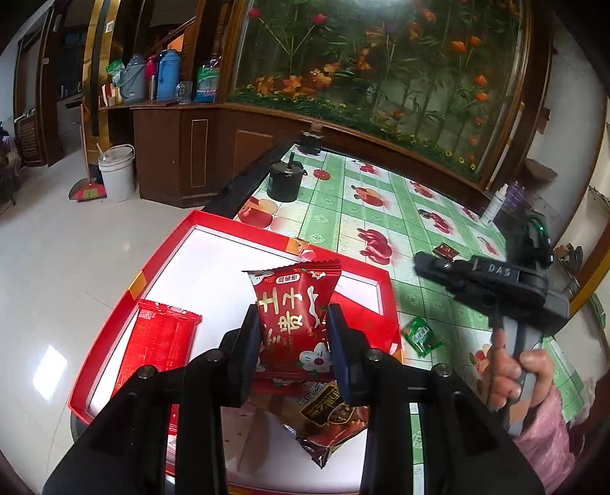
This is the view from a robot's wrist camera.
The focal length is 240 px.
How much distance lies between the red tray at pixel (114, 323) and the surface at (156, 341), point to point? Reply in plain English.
The distance separating the red tray at pixel (114, 323) and the surface at (156, 341) is roughly 0.043 meters.
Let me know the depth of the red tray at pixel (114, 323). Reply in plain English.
The red tray at pixel (114, 323) sits 0.151 meters from the camera.
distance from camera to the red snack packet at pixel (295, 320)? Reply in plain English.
Measured from the camera, the red snack packet at pixel (295, 320) is 0.102 meters away.
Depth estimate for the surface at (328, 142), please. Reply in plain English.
From the lens, the surface at (328, 142) is about 1.254 meters away.
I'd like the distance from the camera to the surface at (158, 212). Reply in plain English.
Looking through the camera, the surface at (158, 212) is about 1.458 meters away.
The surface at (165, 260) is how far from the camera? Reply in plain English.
Looking through the camera, the surface at (165, 260) is about 0.230 meters away.
